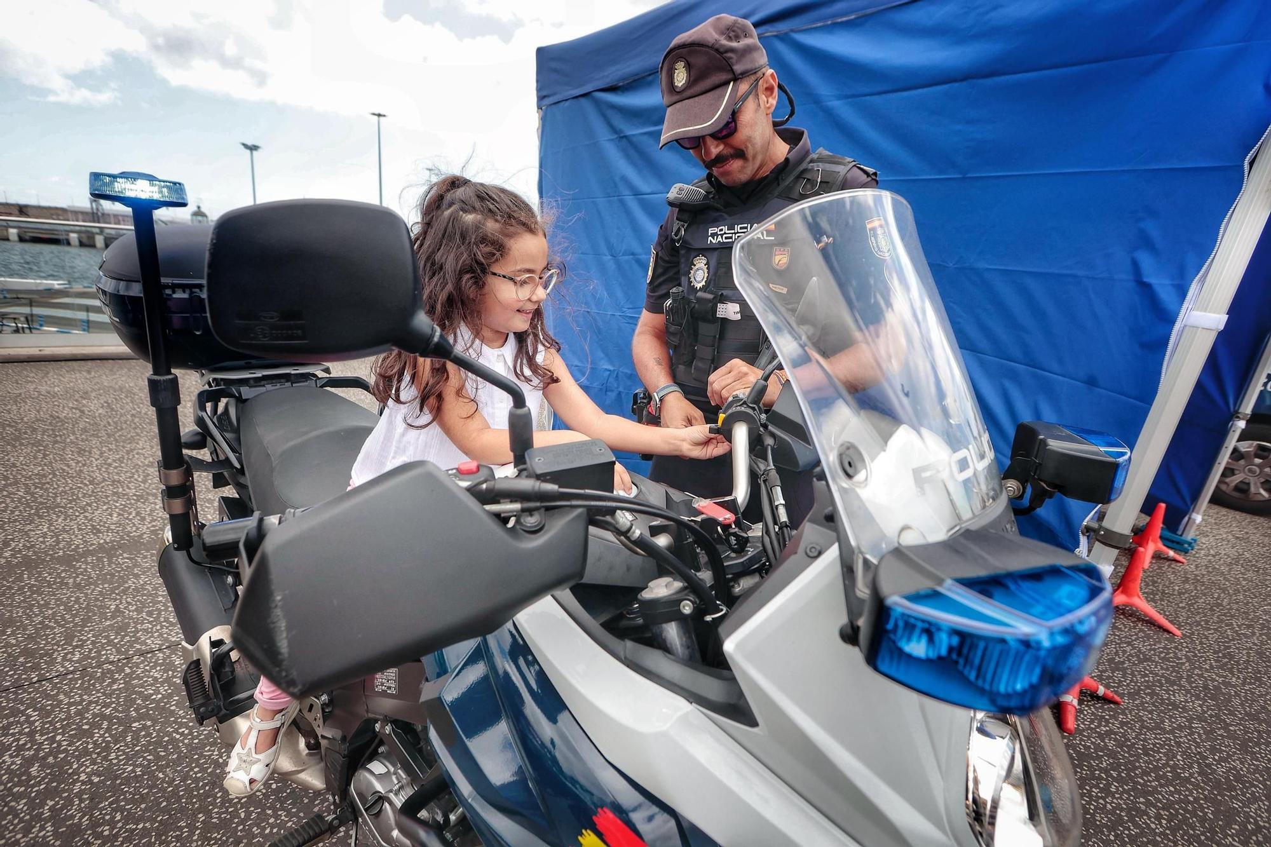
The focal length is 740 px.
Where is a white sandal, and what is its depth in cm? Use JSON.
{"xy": [253, 759], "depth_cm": 97.8}
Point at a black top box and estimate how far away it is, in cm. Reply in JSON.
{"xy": [174, 297], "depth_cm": 130.3}
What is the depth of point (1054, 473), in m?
0.701
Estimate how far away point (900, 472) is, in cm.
57.2
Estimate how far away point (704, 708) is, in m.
0.596
